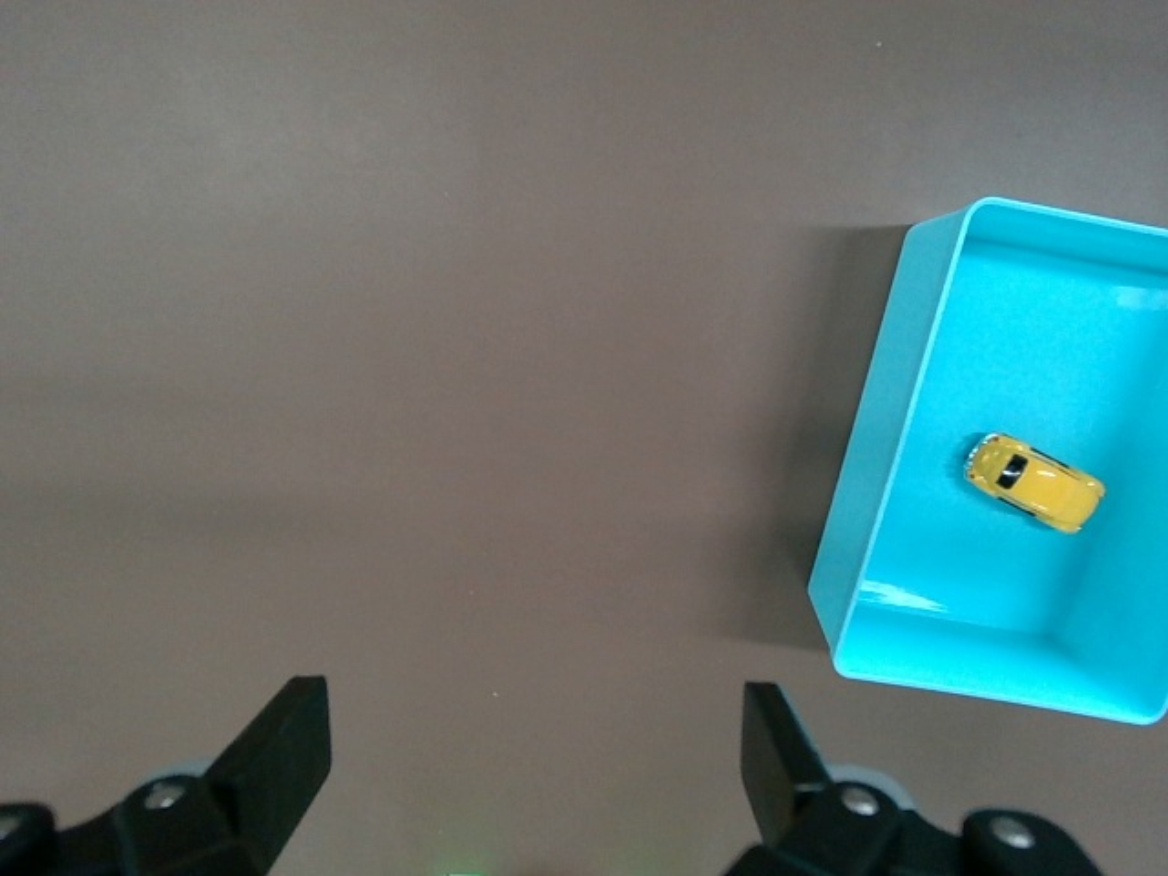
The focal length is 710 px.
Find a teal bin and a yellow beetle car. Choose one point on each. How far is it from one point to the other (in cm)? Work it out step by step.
Teal bin: pixel (1024, 329), depth ≈ 52.9 cm
Yellow beetle car: pixel (1008, 469), depth ≈ 52.4 cm
Offset in the image plane ≈ 10.7 cm
Depth offset = 52.9 - 52.4 = 0.5 cm
Total distance = √(offset in the image plane² + depth offset²) = √(10.7² + 0.5²) = 10.7 cm
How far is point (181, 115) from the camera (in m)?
0.496
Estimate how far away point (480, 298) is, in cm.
52.6
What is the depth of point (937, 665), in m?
0.510
